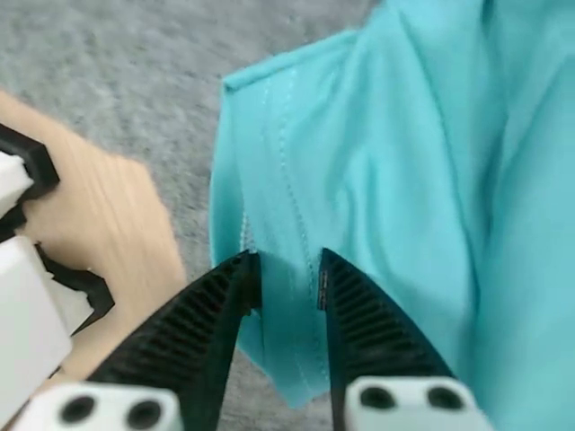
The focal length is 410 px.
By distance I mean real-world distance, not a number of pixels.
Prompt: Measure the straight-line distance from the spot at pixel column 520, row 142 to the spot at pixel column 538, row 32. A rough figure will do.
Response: approx. 2 centimetres

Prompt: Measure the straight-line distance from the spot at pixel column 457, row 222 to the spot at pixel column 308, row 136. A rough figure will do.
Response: approx. 4 centimetres

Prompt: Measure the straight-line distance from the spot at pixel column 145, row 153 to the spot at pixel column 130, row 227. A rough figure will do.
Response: approx. 3 centimetres

